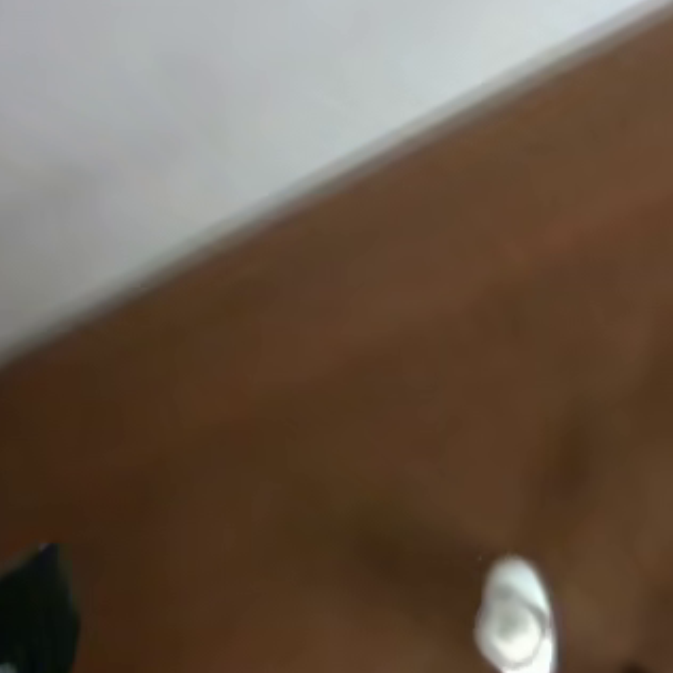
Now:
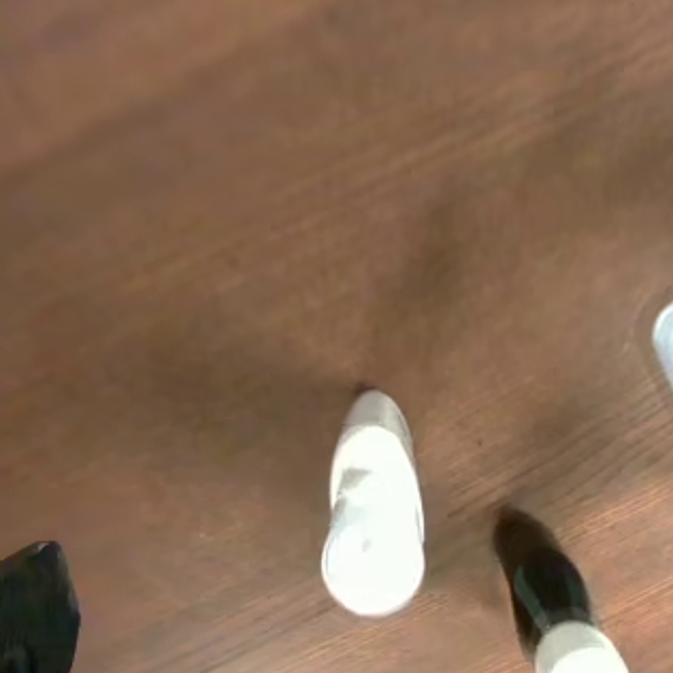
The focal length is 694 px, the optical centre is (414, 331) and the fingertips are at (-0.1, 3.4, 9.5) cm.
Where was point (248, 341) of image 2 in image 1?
[428, 518]
